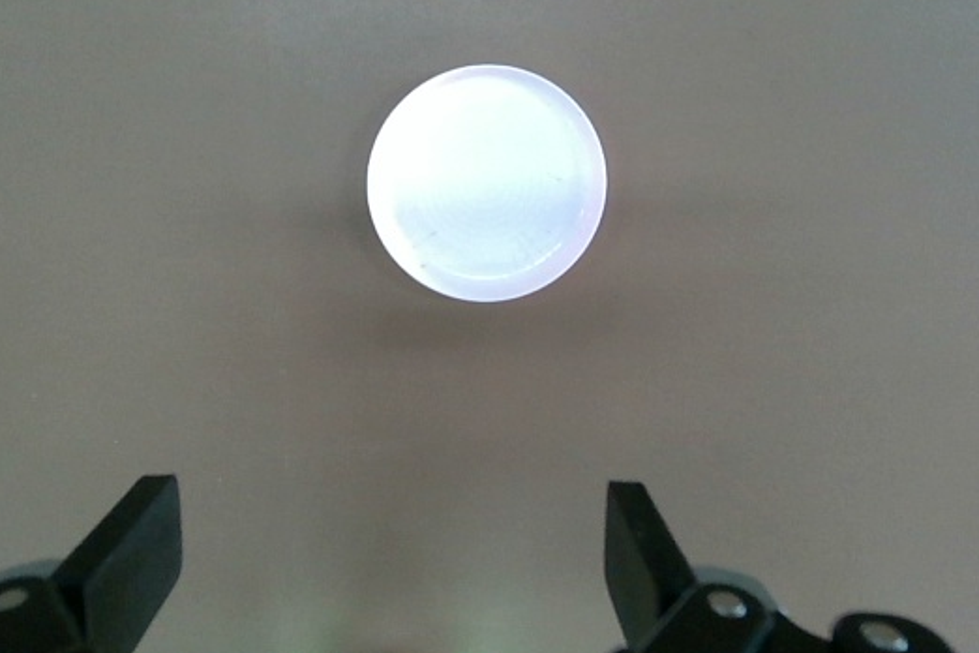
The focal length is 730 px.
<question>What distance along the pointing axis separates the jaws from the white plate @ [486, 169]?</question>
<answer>415 mm forward.</answer>
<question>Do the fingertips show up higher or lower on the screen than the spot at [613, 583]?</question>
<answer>Higher.</answer>
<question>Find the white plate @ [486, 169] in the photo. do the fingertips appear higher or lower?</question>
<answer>Lower.</answer>
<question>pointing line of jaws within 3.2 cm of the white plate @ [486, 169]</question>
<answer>no</answer>
